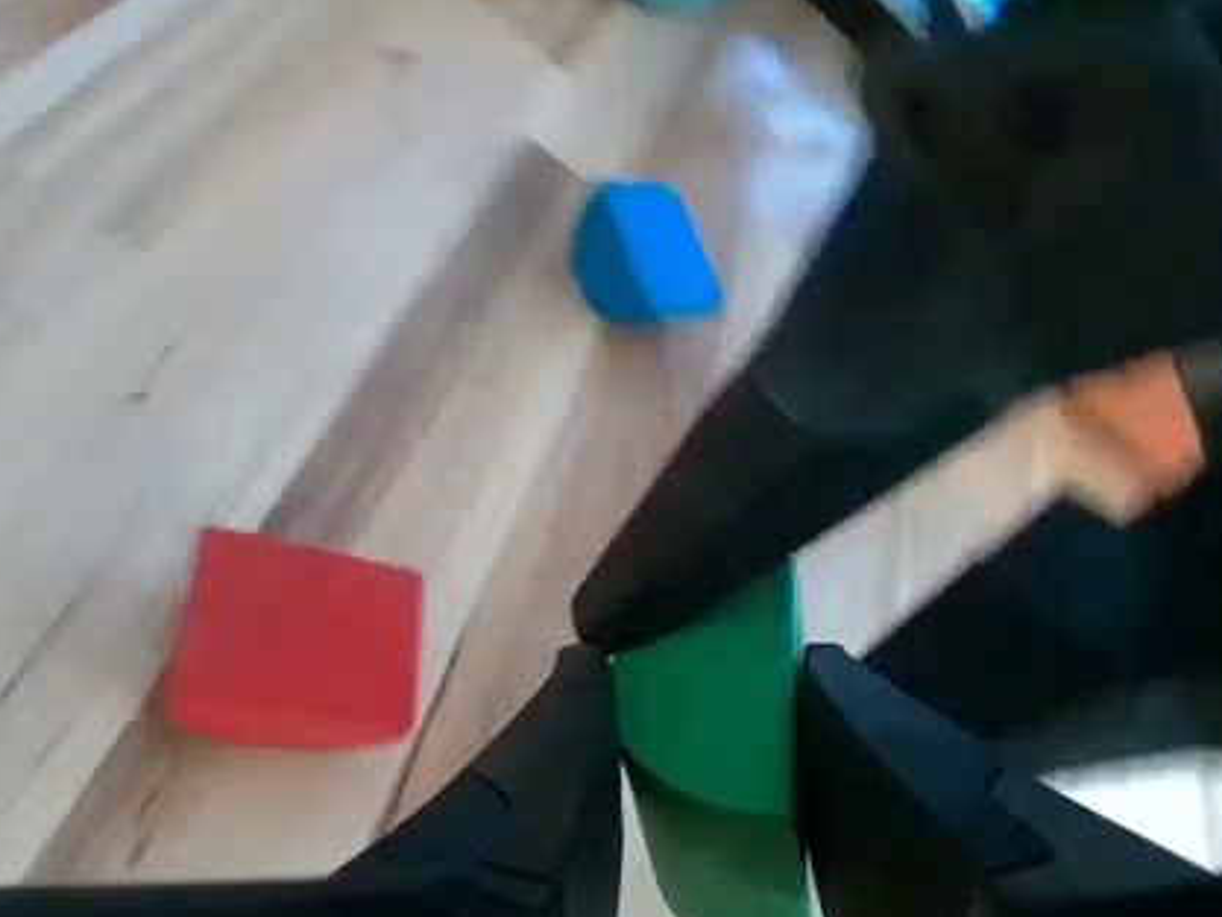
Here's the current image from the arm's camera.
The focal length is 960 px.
> If this photo were rotated 90 degrees clockwise, would the red block @ (294, 672) end up nearer the top or bottom?
Top.
> If the image were displayed upside down on a monitor, which of the blue block @ (640, 259) or the green block @ (722, 856) would a viewer see further down the screen?
The blue block.
> If a robot asked for the item further right, in the camera's view, chose wrongly, which did it take, the green block @ (722, 856) or the red block @ (294, 672)?
The red block.
> If the picture loses rows of pixels from its bottom, does the red block @ (294, 672) outlast the blue block @ (640, 259)?
No.
> Would it be correct to say the red block @ (294, 672) sits farther from the lens than the green block @ (722, 856)?
Yes.
